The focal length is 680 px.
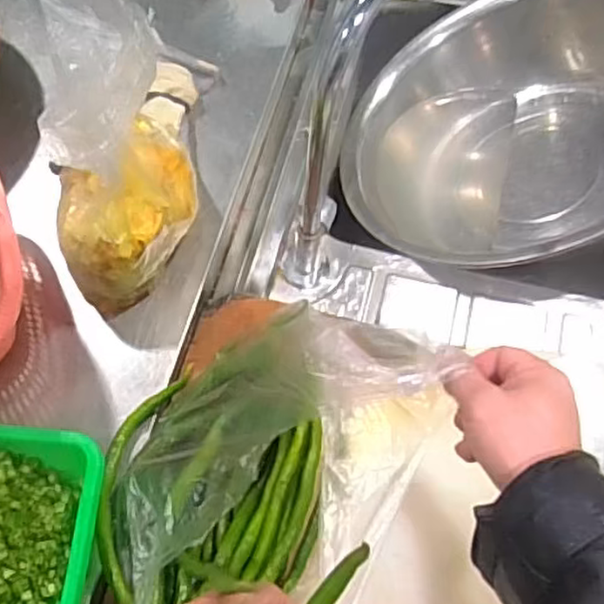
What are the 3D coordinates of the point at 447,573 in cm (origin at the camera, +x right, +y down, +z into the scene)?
(11.1, 21.0, 53.7)

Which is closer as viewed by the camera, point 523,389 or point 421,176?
point 523,389

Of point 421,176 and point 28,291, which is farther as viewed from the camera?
point 421,176

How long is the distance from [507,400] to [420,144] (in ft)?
1.90

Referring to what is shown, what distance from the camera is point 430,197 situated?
90.8cm

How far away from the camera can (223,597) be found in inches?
15.54

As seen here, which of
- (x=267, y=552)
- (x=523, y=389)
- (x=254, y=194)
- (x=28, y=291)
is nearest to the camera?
(x=523, y=389)

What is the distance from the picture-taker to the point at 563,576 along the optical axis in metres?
0.36

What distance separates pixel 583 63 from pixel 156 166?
0.53 m

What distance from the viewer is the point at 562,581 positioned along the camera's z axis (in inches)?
14.13

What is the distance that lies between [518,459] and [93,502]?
12.06 inches

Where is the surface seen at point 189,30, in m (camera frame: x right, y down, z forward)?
(-0.134, -0.321, 0.799)

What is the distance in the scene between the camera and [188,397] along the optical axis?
572mm

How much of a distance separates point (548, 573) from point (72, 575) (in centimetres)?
31.9

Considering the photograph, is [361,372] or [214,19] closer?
[361,372]

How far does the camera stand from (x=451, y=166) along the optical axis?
92.6 cm

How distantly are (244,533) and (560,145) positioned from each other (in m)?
0.62

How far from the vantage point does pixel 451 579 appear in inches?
21.09

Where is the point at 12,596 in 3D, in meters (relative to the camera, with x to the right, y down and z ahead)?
(-0.223, 0.227, 0.505)

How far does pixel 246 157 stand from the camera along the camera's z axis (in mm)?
730

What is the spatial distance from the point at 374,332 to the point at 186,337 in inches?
9.11

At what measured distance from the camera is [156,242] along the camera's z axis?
59.8 centimetres

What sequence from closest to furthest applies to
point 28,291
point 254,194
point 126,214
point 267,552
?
point 267,552 < point 126,214 < point 28,291 < point 254,194
